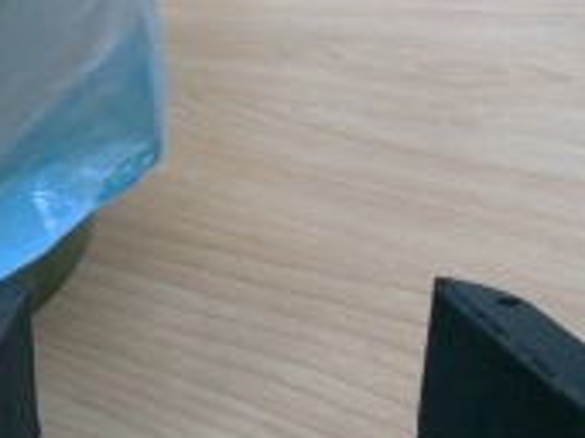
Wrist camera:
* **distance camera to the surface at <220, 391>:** 20.5 centimeters
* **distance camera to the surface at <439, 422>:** 10.6 centimeters
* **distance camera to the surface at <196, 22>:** 42.9 centimeters
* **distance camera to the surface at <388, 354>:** 21.4 centimeters
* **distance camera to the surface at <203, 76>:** 37.1 centimeters
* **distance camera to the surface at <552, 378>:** 8.0 centimeters
